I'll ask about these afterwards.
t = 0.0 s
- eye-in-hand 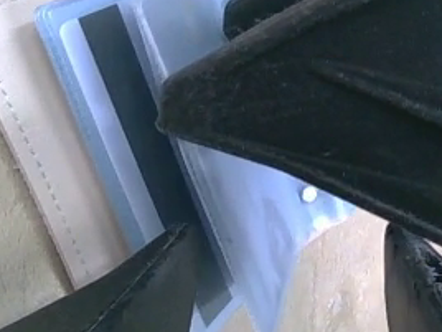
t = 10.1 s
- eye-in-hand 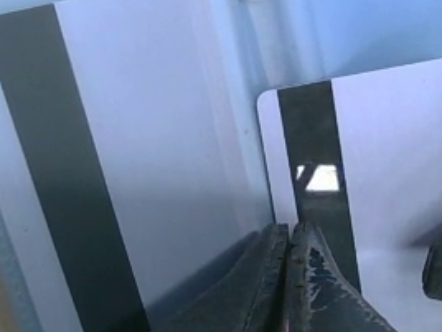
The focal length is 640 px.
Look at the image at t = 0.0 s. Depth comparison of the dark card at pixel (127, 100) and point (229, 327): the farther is point (229, 327).
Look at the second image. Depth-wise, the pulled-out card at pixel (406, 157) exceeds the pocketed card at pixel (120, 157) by 2.1 cm.
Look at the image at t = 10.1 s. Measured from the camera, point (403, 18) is 15.5 cm away.
